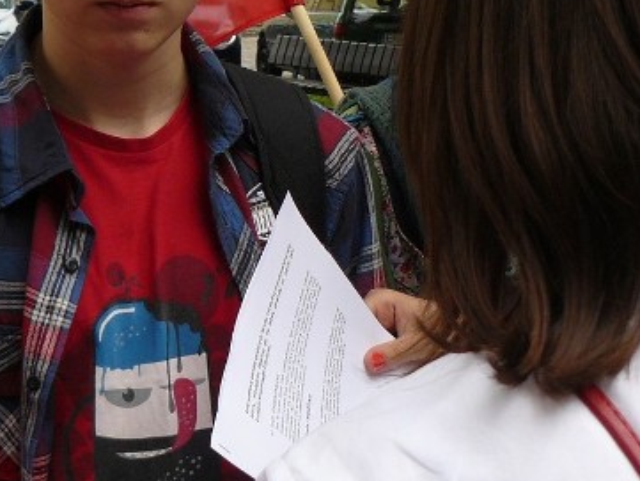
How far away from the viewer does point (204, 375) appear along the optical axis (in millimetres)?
1964

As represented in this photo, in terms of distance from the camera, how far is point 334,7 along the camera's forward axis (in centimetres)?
2125

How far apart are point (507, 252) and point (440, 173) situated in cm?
8

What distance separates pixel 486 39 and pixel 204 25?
296 centimetres

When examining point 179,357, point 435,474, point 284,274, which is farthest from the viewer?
point 179,357

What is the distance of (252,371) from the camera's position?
1.53 meters

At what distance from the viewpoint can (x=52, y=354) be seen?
1.87 m

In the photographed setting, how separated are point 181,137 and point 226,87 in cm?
10

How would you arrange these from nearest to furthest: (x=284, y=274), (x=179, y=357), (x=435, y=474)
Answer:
(x=435, y=474) → (x=284, y=274) → (x=179, y=357)

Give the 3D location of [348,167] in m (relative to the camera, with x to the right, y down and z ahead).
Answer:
(0.04, -0.11, 2.19)

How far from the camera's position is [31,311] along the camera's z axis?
1881 millimetres

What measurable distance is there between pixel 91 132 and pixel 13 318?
0.31 meters

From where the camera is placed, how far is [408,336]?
1.74 meters

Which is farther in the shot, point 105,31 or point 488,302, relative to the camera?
point 105,31

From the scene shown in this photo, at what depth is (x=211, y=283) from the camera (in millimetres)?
2004

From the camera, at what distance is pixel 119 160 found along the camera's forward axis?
206 centimetres

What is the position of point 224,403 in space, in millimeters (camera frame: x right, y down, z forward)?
(-95, 162, 1458)

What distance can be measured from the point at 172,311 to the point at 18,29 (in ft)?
1.65

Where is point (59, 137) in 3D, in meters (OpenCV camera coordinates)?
(-0.35, -0.14, 1.96)

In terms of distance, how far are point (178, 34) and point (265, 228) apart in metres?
0.36

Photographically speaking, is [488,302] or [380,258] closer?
[488,302]

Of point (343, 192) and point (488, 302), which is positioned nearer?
point (488, 302)

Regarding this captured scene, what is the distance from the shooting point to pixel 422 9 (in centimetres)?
115
